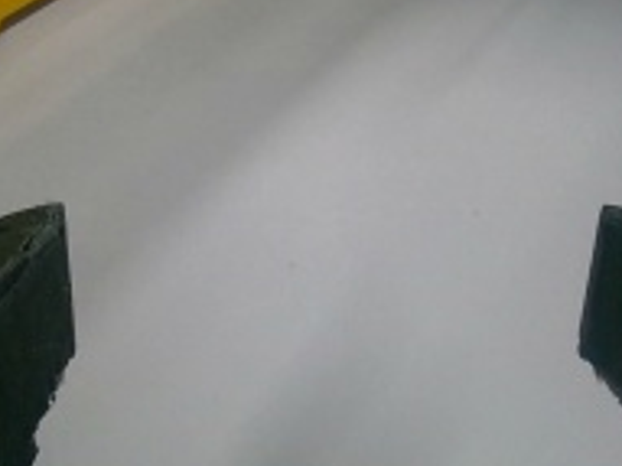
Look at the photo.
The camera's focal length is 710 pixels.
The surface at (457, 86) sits 0.303 m from the camera.
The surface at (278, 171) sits 0.256 m from the camera.
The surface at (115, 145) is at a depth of 0.253 m.
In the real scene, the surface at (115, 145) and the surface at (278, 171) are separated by 0.060 m, point to point.
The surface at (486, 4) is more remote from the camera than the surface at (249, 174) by 0.094 m.
